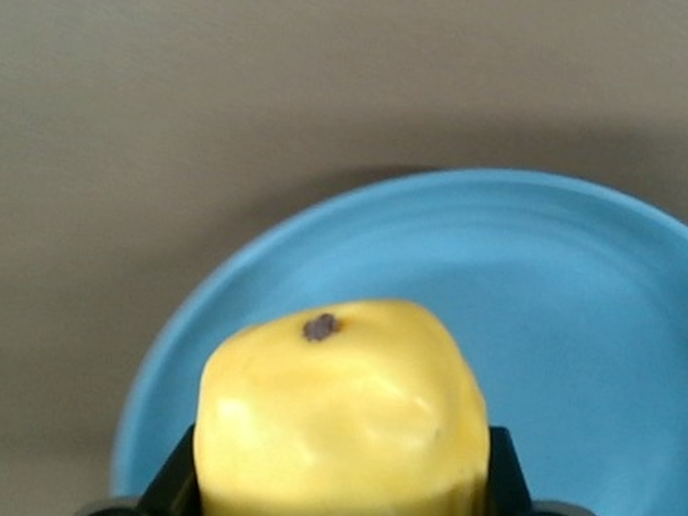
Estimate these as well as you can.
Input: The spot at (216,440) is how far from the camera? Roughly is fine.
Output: 5 inches or so.
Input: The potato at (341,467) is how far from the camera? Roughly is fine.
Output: 5 inches or so.
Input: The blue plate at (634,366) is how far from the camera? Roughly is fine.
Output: 8 inches or so.
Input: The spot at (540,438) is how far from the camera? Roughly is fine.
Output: 8 inches or so.
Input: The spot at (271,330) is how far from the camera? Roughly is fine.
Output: 5 inches or so.
